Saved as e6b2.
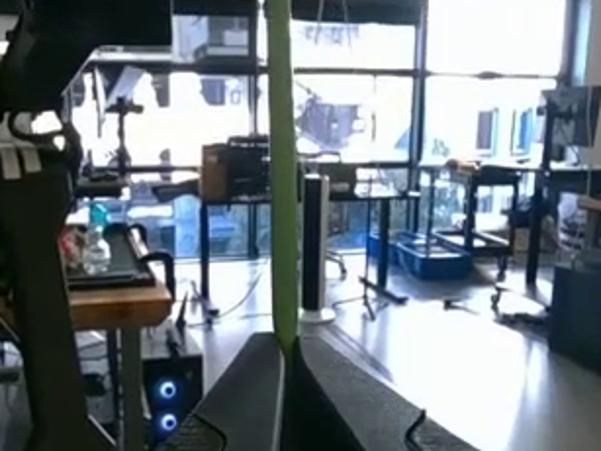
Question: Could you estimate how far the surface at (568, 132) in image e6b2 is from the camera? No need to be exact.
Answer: about 4.0m

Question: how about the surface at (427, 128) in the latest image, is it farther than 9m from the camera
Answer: no

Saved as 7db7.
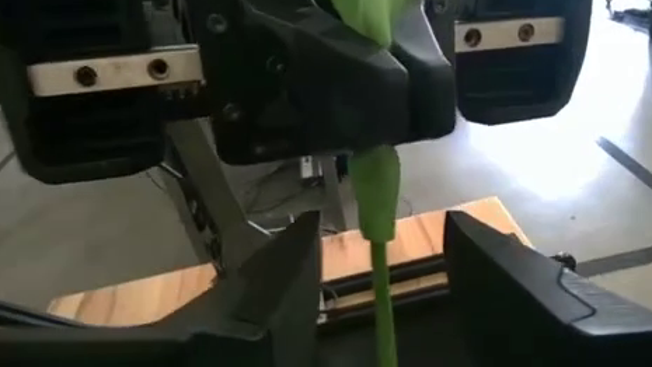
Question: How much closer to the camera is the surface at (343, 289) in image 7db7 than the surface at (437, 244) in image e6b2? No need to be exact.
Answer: 4.7m

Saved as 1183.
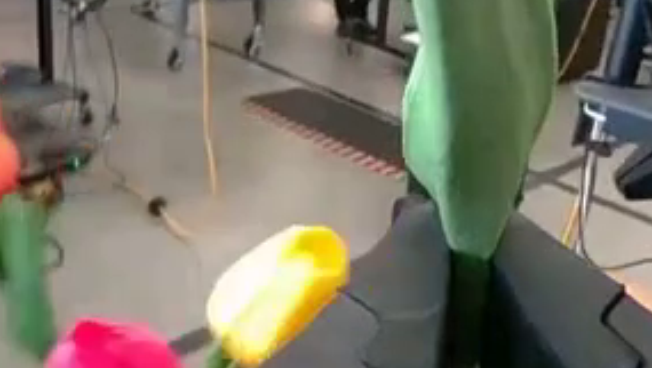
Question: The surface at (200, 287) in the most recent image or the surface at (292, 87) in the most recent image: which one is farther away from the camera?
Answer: the surface at (292, 87) in the most recent image

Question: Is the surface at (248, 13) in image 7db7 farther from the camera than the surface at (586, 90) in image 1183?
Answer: no

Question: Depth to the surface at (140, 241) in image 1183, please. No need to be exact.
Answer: about 2.5m

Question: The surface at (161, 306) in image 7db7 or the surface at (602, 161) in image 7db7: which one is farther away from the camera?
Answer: the surface at (602, 161) in image 7db7

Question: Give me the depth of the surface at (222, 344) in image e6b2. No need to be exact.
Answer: about 3.6m

